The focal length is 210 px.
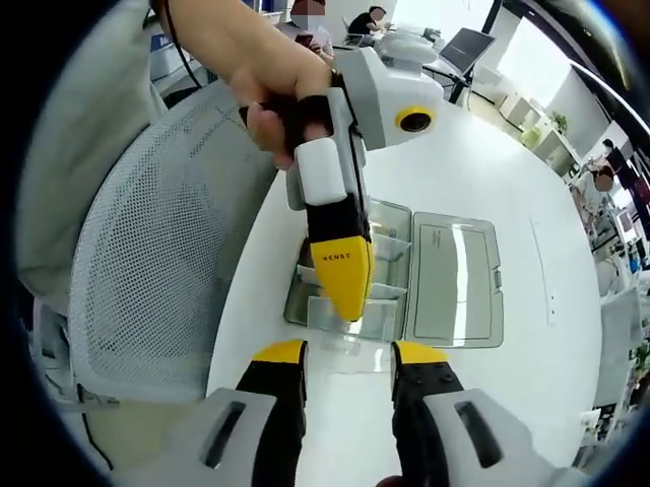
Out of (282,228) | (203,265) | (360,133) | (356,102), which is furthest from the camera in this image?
(282,228)

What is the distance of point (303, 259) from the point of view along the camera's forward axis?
22.1 centimetres

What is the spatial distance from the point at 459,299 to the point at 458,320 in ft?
0.078

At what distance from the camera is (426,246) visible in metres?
0.248

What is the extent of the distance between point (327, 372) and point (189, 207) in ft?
0.820

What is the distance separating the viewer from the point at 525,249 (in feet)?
1.102

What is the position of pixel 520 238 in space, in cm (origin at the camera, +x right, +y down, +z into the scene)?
(38.6, -1.9, 34.5)

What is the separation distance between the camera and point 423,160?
37.9 cm

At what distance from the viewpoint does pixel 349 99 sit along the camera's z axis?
4.02 inches

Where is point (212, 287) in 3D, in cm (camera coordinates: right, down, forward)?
(-16.4, 5.1, 23.3)

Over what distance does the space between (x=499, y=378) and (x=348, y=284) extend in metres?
0.326

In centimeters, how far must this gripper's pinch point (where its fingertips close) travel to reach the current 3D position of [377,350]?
12.0

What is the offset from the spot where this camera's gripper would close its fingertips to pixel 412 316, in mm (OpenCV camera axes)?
(65, 18, 86)

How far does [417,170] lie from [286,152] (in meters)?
0.301

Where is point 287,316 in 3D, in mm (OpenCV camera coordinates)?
(-49, 62, 183)

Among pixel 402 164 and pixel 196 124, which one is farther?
pixel 402 164

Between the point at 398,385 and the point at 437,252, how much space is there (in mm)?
202

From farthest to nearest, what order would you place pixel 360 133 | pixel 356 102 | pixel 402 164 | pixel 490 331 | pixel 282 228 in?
pixel 402 164
pixel 282 228
pixel 490 331
pixel 360 133
pixel 356 102

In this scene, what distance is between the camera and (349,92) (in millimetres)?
97

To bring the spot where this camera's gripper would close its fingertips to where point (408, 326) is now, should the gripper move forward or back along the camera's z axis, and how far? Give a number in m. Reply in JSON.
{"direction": "forward", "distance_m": 0.081}

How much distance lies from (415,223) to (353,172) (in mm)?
181

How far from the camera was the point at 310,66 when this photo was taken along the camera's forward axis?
9.6 cm

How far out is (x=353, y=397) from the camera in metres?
0.198

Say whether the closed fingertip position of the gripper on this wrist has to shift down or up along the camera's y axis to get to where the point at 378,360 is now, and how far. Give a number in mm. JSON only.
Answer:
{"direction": "down", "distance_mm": 75}

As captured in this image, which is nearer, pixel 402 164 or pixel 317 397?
pixel 317 397

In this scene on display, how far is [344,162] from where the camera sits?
9.5cm

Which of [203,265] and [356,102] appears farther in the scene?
[203,265]
